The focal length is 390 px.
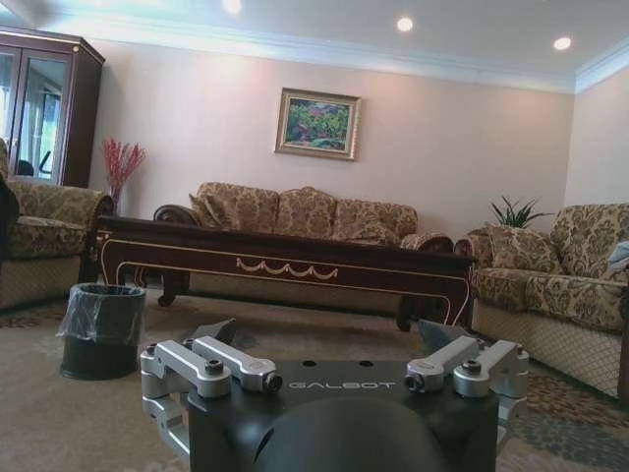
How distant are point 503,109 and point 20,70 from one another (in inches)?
177.84

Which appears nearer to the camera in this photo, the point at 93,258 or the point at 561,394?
the point at 561,394

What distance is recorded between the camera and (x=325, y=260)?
67.71 inches

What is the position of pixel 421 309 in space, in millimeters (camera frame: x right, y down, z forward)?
(809, 513, 2797)

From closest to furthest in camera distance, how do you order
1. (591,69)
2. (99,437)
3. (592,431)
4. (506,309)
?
(99,437) → (592,431) → (506,309) → (591,69)

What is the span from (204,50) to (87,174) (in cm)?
167.4

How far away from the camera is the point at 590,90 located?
145.31 inches

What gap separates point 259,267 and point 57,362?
81.4 centimetres

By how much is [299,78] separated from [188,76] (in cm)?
110.1

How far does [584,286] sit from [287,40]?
3.41 metres

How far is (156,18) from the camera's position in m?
3.71

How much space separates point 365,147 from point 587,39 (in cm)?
209.8

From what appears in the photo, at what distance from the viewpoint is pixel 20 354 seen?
1.30m

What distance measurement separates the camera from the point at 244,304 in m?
2.79

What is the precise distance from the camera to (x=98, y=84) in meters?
3.70

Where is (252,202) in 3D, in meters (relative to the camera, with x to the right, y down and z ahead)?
(-0.520, -0.331, 3.473)

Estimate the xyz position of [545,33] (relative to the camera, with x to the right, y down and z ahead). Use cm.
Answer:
(203.4, -176.7, 328.2)

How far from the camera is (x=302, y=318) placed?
251.8 centimetres

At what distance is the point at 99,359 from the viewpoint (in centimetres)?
115.4

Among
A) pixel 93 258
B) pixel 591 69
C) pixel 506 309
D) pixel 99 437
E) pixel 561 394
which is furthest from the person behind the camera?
pixel 591 69

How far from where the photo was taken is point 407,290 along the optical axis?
172.8cm

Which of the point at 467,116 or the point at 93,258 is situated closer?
the point at 93,258
